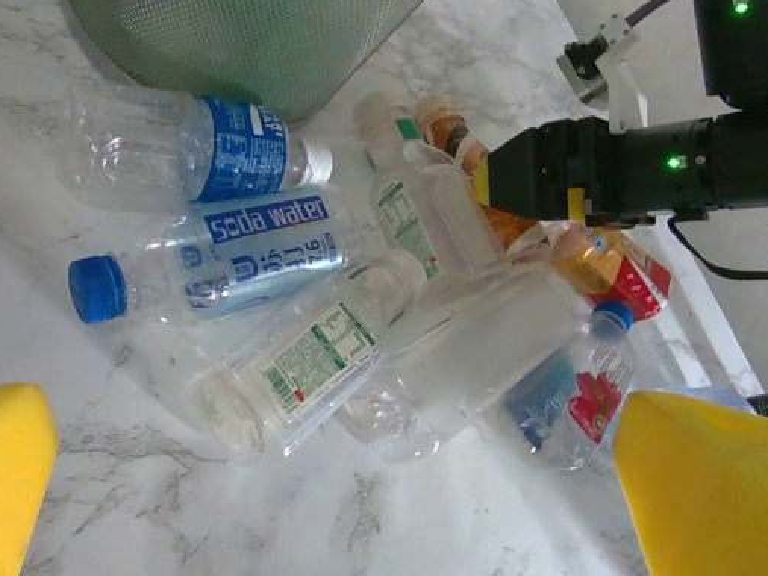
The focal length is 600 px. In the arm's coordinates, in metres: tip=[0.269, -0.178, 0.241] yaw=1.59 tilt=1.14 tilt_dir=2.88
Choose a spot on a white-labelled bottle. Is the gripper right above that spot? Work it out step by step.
White-labelled bottle: pixel (300, 373)
Going straight down, the gripper lands at: (76, 525)
Offset right in the image ≈ 0.079 m
Offset up in the image ≈ 0.067 m
Image right, in the arm's axes = (cos(yaw), sin(yaw)) = (cos(1.59), sin(1.59)) = (-0.019, 1.000)
Image up, in the arm's axes = (-sin(yaw), cos(yaw)) = (-1.000, -0.019)
Move = offset right × image right + offset up × image up = 0.079 × (-0.019, 1.000) + 0.067 × (-1.000, -0.019) = (-0.069, 0.078) m
New position = tip + move = (0.269, -0.178) + (-0.069, 0.078) = (0.200, -0.100) m
Distance to move = √((-0.069)² + 0.078²) = 0.104 m
Lined up (within 0.02 m)? 0.104 ≥ 0.02, so no
